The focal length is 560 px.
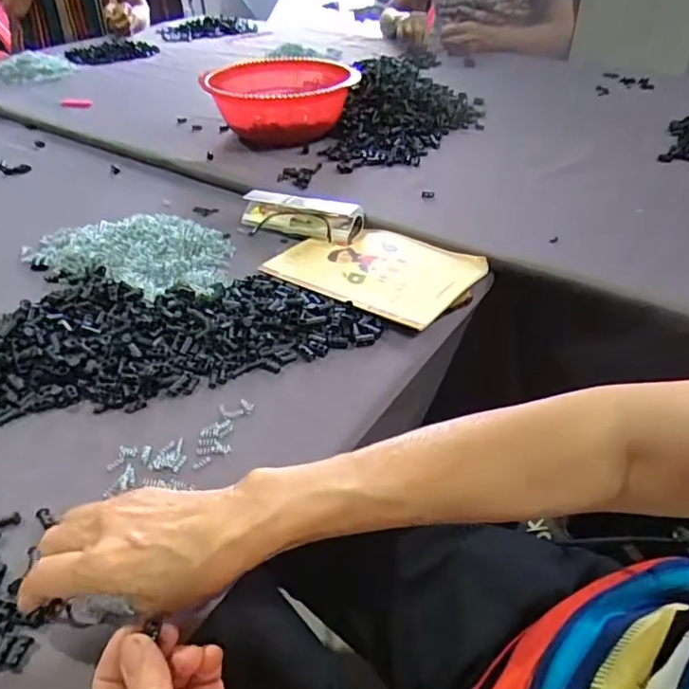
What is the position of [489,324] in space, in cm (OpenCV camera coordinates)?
(20.5, -2.8, 78.5)

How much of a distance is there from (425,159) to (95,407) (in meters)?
0.597

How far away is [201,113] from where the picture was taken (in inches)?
40.32

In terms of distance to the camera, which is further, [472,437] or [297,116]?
[297,116]

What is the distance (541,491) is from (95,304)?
1.494 feet

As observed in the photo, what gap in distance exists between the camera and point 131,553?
0.295 m

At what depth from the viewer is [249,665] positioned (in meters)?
0.381

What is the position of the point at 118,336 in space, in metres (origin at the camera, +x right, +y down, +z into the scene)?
(-0.207, -0.007, 0.526)

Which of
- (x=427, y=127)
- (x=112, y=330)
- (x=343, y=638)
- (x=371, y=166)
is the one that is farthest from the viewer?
(x=427, y=127)

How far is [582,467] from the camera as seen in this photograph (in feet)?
1.001

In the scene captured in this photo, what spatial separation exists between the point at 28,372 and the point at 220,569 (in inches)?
11.71

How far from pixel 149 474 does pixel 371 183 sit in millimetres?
559

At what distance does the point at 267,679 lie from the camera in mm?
379

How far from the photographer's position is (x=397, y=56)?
1368 millimetres

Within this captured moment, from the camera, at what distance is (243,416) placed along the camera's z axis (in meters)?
0.463

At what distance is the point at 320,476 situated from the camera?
0.324m

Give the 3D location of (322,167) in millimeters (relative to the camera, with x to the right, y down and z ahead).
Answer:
(-31, -259, 817)

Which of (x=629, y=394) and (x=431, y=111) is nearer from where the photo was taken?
(x=629, y=394)

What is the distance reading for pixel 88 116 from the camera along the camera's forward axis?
43.24 inches

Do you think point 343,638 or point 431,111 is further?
point 431,111

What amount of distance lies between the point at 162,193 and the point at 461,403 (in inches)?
21.55

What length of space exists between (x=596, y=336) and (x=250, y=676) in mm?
645

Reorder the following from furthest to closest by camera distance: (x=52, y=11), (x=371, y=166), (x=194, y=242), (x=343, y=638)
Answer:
(x=52, y=11) > (x=371, y=166) > (x=194, y=242) > (x=343, y=638)
